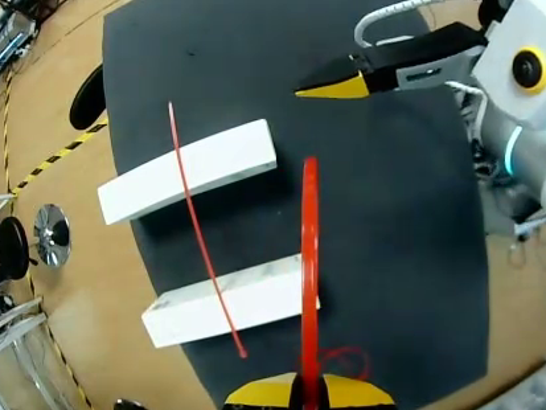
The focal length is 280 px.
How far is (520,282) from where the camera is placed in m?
1.218

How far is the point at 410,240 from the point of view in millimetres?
483

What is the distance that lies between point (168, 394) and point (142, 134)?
5.089 ft

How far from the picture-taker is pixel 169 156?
0.379 m

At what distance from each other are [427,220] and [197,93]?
49.7cm

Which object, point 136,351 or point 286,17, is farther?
point 136,351

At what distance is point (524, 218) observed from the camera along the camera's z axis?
863mm

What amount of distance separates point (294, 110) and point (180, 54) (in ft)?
0.857

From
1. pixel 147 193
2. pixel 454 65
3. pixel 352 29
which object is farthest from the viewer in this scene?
pixel 352 29

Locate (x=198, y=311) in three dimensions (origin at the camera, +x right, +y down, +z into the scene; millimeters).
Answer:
(-114, 153, 386)

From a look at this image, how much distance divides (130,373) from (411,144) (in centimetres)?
181.6

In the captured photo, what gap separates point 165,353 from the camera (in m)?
1.309

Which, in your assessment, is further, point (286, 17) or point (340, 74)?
point (286, 17)

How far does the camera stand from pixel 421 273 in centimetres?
48.4

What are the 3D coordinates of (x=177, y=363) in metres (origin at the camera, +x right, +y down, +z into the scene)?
(-0.560, 0.835, 1.309)

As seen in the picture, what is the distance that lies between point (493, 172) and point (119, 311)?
2035 mm

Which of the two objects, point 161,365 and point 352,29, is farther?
point 161,365

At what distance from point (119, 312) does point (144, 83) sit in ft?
4.268

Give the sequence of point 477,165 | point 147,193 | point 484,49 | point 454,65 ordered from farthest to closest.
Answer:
point 477,165 > point 147,193 > point 454,65 > point 484,49

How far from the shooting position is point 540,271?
1209 millimetres

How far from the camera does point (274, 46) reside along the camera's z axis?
47.8 cm

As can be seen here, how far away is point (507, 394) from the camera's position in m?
1.149

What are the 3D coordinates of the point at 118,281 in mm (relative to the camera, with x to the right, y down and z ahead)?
(-844, 361, 1303)
